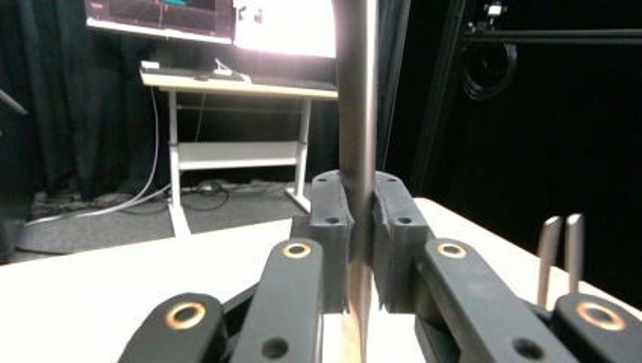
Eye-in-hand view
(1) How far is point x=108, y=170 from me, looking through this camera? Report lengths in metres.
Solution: 1.767 m.
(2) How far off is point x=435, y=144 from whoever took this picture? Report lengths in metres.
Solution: 1.494 m.
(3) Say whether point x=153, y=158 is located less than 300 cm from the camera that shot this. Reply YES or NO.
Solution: YES.
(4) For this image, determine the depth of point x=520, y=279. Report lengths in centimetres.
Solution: 46.7 cm.
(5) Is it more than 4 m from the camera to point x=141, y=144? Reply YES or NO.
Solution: NO.
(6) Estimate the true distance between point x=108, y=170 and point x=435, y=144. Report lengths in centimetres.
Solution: 169.7 cm.
